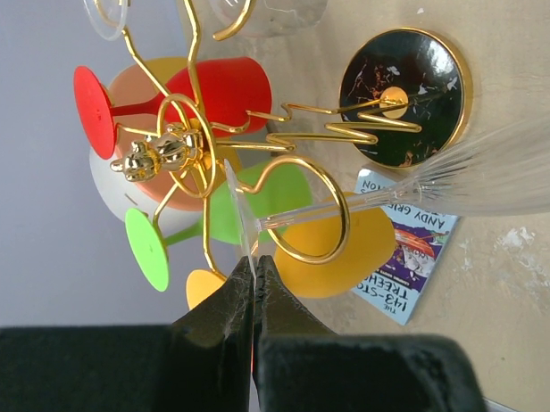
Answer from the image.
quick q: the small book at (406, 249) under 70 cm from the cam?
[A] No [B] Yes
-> [B] Yes
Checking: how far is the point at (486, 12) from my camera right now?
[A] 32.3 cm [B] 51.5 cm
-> [A] 32.3 cm
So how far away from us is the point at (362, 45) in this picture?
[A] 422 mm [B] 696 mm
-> [A] 422 mm
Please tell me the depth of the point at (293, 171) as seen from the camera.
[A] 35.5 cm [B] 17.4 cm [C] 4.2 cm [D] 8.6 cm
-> [A] 35.5 cm
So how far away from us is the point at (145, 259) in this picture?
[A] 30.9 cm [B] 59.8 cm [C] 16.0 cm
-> [A] 30.9 cm
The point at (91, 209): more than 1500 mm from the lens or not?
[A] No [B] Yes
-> [A] No
